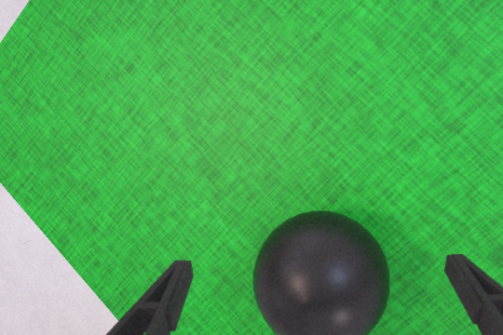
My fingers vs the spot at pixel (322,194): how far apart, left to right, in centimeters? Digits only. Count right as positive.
0.6

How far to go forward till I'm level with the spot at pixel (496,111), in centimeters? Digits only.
6.0

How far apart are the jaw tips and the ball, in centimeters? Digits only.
0.6

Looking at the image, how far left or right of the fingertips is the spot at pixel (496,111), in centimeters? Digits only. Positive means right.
9.4

